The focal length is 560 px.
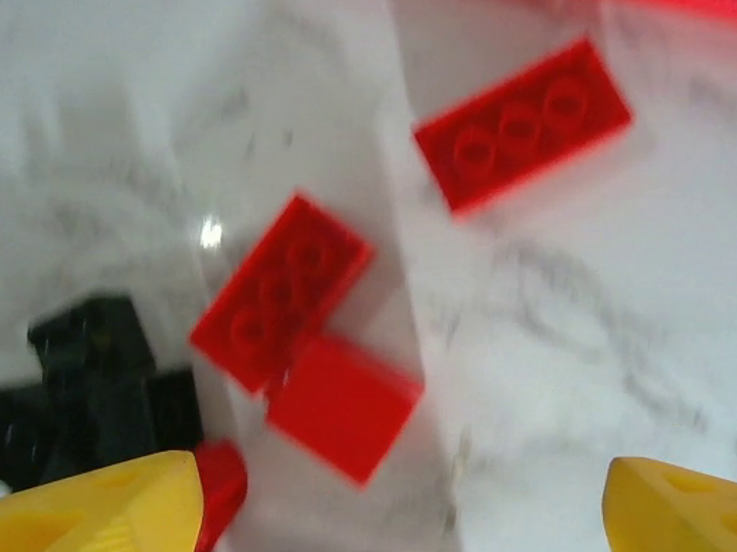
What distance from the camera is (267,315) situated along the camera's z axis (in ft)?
0.622

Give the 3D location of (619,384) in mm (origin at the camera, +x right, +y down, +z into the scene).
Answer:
(85, 37, 183)

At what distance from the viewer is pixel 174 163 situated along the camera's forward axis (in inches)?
8.72

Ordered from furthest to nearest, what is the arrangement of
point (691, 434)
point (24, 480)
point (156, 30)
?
point (156, 30), point (24, 480), point (691, 434)

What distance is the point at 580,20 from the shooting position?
0.192 metres

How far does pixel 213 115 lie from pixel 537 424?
0.167 m

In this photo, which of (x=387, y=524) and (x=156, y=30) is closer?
(x=387, y=524)

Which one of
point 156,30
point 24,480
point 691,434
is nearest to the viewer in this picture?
point 691,434

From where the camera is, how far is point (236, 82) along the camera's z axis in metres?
0.218

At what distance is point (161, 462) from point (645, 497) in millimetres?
72

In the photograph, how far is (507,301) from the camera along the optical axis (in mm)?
192

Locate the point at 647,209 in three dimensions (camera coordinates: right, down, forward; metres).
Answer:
(0.095, -0.023, 0.184)

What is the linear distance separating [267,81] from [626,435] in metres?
0.183

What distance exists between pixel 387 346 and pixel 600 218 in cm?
8.7

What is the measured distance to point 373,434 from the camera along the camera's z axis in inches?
6.64

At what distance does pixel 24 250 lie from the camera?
0.233 meters

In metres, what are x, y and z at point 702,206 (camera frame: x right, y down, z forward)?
(0.113, -0.023, 0.180)

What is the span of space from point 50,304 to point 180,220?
0.065m

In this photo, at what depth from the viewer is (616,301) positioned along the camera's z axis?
0.606 feet

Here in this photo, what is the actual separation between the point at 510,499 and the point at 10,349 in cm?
20.4

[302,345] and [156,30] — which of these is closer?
[302,345]

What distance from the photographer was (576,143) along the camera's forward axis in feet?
0.551

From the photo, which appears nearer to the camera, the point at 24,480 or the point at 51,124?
the point at 24,480
